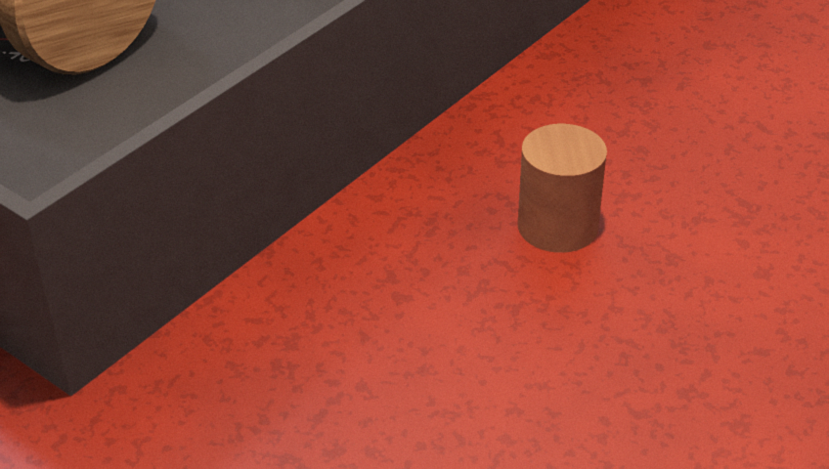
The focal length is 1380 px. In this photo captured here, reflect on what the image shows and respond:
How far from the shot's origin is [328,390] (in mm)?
447

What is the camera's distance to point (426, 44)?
52.8cm

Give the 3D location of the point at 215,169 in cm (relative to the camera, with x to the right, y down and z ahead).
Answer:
(-6.5, -2.1, 45.6)

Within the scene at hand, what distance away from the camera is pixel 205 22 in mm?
605

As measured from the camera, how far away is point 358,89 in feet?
1.65

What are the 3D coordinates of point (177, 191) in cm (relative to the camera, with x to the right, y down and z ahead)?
(-7.6, -1.4, 44.4)

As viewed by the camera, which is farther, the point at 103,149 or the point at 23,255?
the point at 103,149

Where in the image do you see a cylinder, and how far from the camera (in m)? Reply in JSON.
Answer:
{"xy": [561, 188], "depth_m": 0.476}

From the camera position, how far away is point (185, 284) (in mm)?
469

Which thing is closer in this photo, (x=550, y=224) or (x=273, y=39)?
(x=550, y=224)

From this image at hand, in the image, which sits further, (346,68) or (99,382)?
(346,68)

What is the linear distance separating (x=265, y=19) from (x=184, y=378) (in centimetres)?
21.1

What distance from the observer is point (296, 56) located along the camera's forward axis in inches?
18.31

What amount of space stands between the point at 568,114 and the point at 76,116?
0.647ft

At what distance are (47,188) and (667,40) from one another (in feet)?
0.88

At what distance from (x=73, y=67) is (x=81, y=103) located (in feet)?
0.05

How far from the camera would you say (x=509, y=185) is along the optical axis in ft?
1.72

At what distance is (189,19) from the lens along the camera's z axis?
607 millimetres
